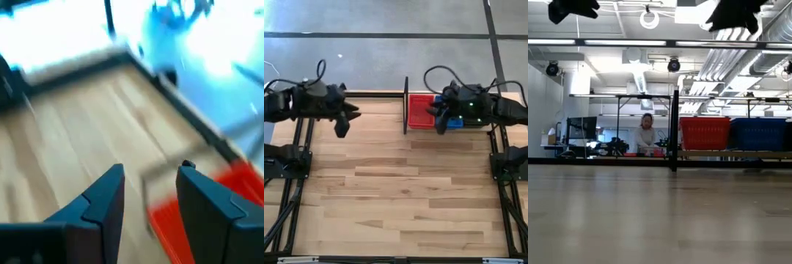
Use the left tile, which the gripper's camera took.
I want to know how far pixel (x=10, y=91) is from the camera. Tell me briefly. Maybe 60.2 centimeters.
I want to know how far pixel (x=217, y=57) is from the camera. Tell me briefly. Maybe 211.4 centimeters.
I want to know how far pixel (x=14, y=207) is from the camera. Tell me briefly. Maybe 42.7 centimeters.
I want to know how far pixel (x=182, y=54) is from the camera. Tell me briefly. Maybe 217.6 centimeters.
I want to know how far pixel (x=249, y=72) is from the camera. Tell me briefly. Maybe 196.8 centimeters.
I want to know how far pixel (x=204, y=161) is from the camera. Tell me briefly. Maybe 46.5 centimeters.
